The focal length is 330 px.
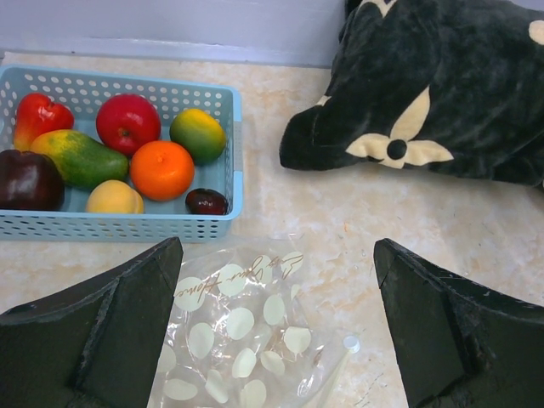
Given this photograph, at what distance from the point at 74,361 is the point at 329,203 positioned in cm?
43.6

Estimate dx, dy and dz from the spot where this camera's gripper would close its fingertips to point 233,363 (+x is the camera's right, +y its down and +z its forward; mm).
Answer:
(-41, 128, 157)

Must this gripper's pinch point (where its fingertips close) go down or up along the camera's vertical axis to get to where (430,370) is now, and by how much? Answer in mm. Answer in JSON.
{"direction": "down", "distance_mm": 29}

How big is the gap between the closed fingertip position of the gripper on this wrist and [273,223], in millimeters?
306

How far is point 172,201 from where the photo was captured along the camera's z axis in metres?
0.43

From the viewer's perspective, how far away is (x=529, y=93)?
0.45m

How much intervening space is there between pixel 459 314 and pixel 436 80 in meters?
0.41

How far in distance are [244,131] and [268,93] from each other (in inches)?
4.05

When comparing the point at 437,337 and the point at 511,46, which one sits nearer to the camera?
the point at 437,337

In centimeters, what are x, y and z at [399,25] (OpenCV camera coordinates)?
(15.9, -23.3, 42.6)

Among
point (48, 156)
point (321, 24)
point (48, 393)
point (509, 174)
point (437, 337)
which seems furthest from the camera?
point (321, 24)

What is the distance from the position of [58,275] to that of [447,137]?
515 millimetres

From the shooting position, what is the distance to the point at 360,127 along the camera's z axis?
1.383ft

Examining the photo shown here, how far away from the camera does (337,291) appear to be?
1.383 feet

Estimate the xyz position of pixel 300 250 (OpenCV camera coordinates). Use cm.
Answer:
(3.2, 6.1, 44.2)

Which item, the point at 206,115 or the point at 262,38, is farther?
the point at 262,38

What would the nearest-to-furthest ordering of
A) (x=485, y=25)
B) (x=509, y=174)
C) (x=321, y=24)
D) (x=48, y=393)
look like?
(x=48, y=393) < (x=485, y=25) < (x=509, y=174) < (x=321, y=24)

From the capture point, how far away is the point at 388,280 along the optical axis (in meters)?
0.13

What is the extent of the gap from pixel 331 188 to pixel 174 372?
329mm

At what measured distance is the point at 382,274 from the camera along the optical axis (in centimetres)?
13.8

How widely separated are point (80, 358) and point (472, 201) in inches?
23.60

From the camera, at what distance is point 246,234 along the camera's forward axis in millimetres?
439

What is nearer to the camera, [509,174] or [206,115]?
[206,115]

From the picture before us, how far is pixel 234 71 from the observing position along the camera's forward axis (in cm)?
60.0

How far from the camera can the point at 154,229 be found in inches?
14.59

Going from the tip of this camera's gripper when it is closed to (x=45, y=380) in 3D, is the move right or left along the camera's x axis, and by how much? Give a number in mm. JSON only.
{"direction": "left", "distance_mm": 47}

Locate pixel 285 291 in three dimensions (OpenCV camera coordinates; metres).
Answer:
(0.009, 0.093, 0.352)
